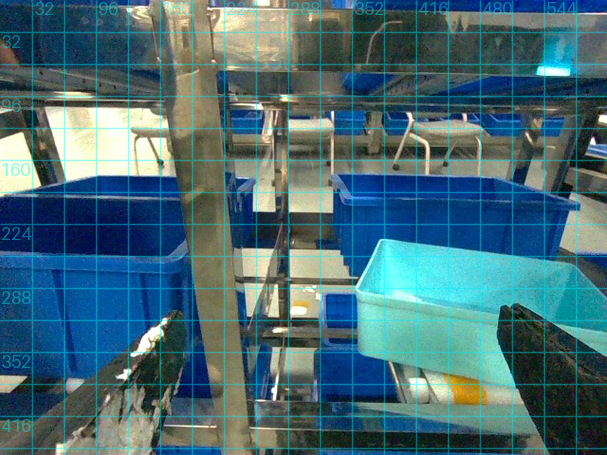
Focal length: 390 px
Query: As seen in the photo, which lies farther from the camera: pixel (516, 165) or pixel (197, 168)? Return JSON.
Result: {"value": "pixel (516, 165)"}
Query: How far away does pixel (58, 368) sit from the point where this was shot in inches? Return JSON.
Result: {"value_in": 18.4}
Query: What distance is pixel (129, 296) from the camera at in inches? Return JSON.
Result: {"value_in": 17.0}
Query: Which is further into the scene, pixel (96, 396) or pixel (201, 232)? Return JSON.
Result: {"value": "pixel (201, 232)"}
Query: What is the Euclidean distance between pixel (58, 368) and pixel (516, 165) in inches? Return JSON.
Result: {"value_in": 43.6}
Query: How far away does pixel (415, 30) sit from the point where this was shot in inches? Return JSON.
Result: {"value_in": 9.5}
